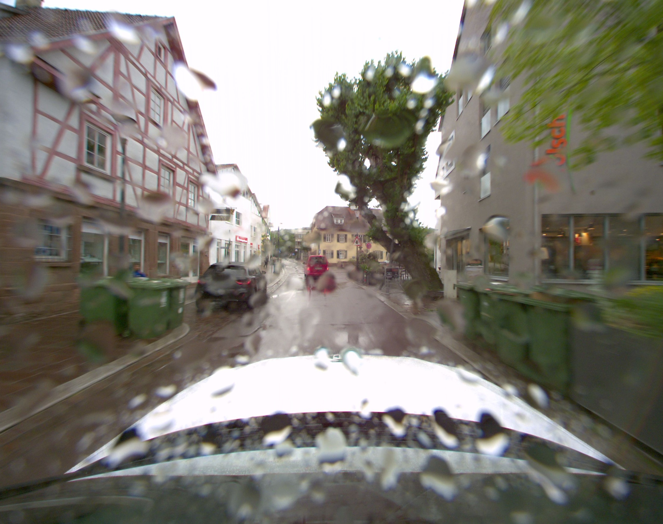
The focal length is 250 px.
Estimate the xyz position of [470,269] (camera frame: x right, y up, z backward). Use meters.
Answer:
(4.77, -0.31, -8.84)

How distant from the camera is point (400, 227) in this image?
1035 cm

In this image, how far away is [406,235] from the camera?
10.7m

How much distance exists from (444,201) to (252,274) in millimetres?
15309

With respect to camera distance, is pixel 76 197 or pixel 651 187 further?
pixel 651 187

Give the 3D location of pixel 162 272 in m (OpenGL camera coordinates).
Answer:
(-7.43, -0.52, -10.59)

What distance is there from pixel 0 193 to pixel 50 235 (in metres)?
1.14

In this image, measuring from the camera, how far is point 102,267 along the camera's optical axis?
779 cm

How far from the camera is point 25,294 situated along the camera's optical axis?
5.60 metres

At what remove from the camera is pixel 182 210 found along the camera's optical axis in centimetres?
1140

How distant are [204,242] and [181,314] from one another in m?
9.08

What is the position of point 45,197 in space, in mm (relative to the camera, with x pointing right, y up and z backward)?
(-7039, 1513, -6016)

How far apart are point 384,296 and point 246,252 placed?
977 inches

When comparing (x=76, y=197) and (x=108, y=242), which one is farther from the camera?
(x=108, y=242)

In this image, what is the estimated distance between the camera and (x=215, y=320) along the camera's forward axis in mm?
7256

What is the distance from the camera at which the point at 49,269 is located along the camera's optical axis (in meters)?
6.12

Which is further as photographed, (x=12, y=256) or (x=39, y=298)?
(x=39, y=298)

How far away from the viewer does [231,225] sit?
27.3m

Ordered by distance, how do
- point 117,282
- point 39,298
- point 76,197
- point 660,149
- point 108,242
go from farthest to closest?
1. point 108,242
2. point 76,197
3. point 39,298
4. point 117,282
5. point 660,149

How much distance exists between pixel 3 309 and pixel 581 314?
393 inches

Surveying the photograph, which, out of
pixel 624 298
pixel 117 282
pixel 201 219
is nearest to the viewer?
pixel 624 298

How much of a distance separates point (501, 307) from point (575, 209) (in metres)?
8.14

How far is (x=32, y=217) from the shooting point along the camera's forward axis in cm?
581
